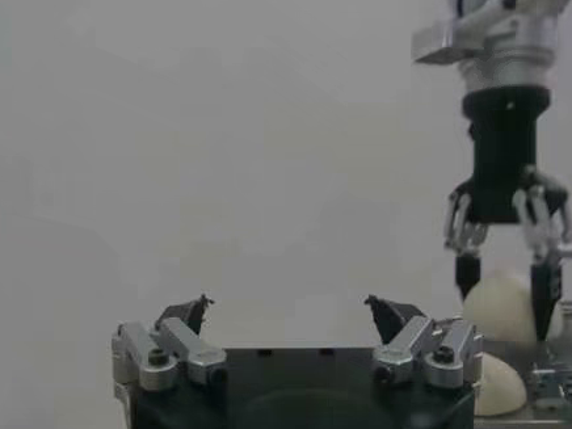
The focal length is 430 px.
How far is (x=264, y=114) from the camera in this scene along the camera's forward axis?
25.98 inches

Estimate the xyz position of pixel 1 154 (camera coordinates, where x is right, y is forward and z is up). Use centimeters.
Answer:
(-43.9, 64.0, 9.3)

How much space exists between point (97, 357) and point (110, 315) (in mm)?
71

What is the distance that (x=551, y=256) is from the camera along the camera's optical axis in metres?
0.32

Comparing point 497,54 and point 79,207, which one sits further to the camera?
point 79,207

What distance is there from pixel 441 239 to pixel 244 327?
0.34 m

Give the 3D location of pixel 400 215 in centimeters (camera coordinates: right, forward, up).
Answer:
(17.6, 67.6, -0.2)

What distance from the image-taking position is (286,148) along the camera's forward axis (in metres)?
0.67

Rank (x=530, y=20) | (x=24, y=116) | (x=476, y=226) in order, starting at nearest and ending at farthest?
(x=530, y=20) → (x=476, y=226) → (x=24, y=116)

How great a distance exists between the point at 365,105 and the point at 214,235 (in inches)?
12.09

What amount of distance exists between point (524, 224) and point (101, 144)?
22.54 inches

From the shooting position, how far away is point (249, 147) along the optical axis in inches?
26.07

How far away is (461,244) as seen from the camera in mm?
388

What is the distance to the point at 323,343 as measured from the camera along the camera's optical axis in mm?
682

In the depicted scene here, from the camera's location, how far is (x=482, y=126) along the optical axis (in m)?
0.37

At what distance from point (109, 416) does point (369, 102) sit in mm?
641

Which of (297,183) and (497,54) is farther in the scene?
(297,183)

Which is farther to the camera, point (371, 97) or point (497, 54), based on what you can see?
point (371, 97)

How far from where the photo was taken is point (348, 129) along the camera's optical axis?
66.8 centimetres

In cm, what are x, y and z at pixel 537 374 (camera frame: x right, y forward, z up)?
(27.5, 48.7, -17.5)

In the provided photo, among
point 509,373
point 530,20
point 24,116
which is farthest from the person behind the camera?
point 24,116

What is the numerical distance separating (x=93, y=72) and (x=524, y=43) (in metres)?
0.57

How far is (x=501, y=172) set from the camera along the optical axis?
35.8cm
